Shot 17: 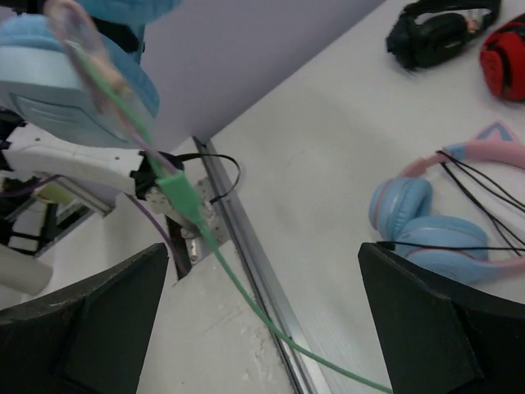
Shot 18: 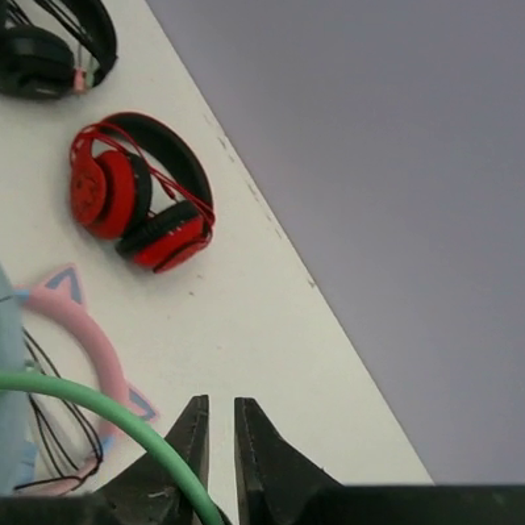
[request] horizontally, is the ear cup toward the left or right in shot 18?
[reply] left
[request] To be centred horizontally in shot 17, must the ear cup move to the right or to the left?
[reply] left
